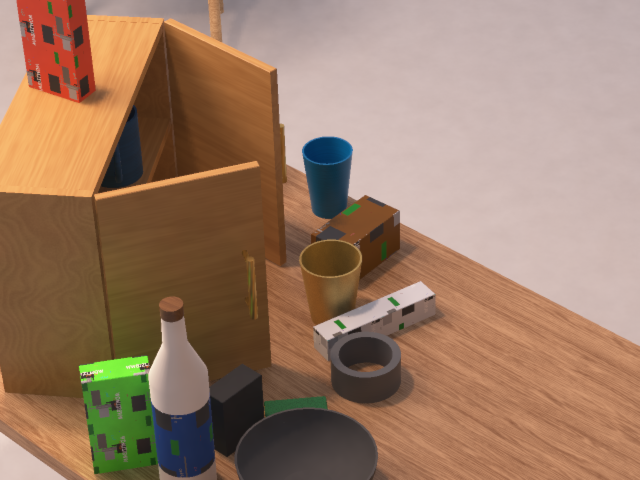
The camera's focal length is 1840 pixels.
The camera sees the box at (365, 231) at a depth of 2.77 m.
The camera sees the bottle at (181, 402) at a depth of 2.33 m.
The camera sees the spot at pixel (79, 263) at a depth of 2.45 m.
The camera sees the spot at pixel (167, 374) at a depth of 2.32 m.
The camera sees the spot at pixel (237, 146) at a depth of 2.76 m.
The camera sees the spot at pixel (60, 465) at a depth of 2.50 m.
